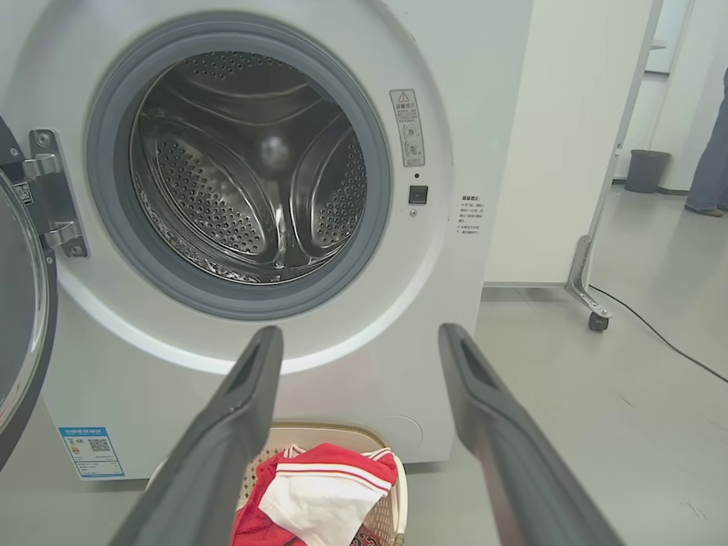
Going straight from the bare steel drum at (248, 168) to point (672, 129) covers three hundred sixty-one centimetres.
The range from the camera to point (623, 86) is one hundred eight centimetres.
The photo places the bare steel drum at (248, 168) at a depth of seventy-nine centimetres.
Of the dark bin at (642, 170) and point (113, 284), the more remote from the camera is the dark bin at (642, 170).
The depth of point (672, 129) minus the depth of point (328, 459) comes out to two hundred sixty-one centimetres.
